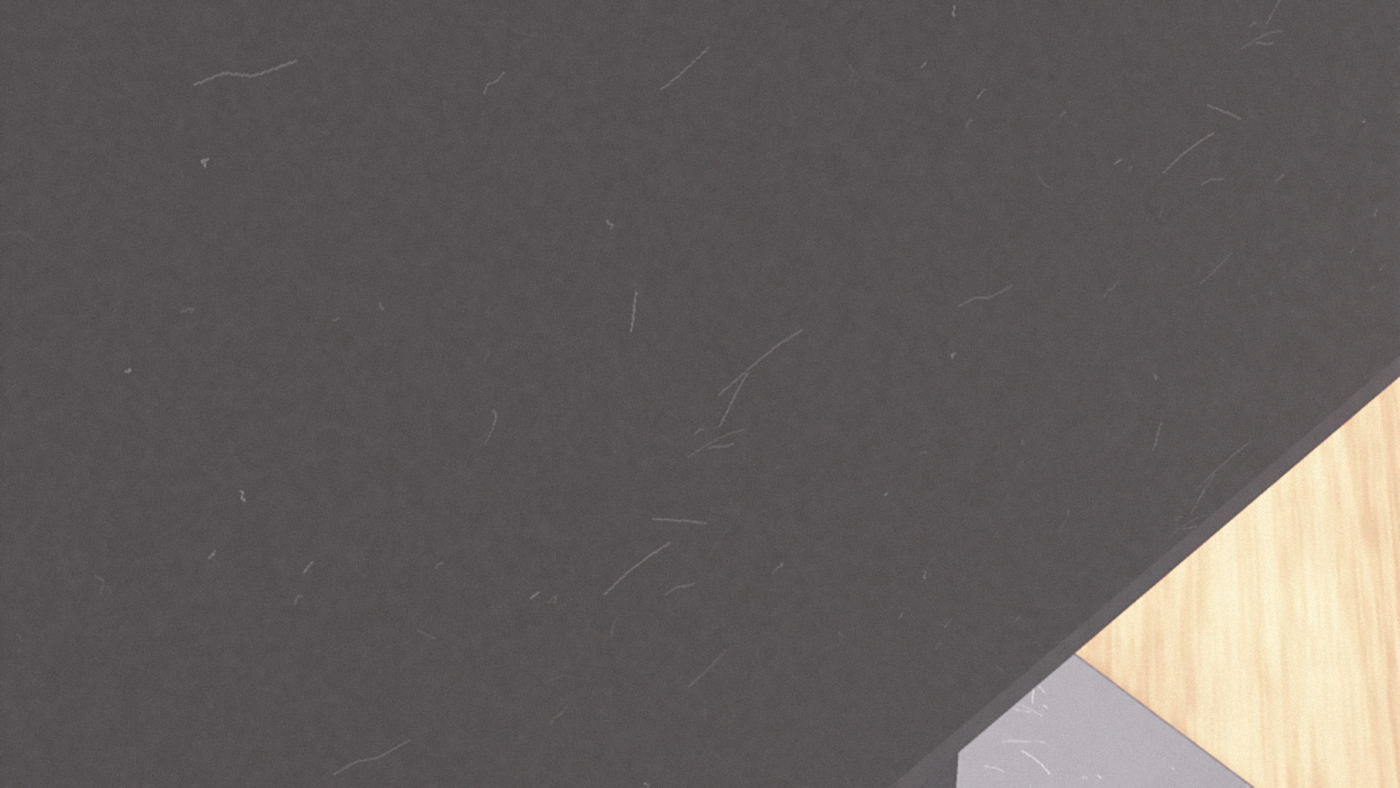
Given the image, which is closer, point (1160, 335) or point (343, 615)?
point (343, 615)

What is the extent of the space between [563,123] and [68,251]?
0.088 meters

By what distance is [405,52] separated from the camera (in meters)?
0.398

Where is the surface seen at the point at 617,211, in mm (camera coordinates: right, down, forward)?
(-13, -28, 455)

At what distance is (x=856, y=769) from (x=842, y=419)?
0.392 ft

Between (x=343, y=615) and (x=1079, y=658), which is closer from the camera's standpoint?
(x=343, y=615)

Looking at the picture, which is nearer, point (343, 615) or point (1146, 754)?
point (343, 615)

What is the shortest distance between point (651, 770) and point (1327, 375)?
0.230 metres

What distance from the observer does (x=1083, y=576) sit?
668mm

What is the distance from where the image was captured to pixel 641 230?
18.20 inches

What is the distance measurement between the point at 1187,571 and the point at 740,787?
26.4 centimetres

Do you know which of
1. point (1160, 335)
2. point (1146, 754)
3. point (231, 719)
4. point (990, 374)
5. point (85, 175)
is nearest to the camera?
point (85, 175)

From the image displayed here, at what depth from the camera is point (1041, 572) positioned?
2.131 ft

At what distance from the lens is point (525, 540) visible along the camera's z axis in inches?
19.19

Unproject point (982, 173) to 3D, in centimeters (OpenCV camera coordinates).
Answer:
(5.1, -4.0, 53.2)

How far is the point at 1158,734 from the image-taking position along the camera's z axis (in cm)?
77.7

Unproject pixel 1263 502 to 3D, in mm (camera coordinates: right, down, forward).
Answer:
(163, 31, 843)

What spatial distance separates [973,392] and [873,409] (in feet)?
0.112

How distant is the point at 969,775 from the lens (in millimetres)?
769

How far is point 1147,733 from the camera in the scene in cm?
77.7

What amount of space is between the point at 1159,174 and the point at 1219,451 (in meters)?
0.121

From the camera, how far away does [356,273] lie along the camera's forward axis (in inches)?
16.39

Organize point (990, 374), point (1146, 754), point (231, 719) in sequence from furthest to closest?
point (1146, 754) → point (990, 374) → point (231, 719)
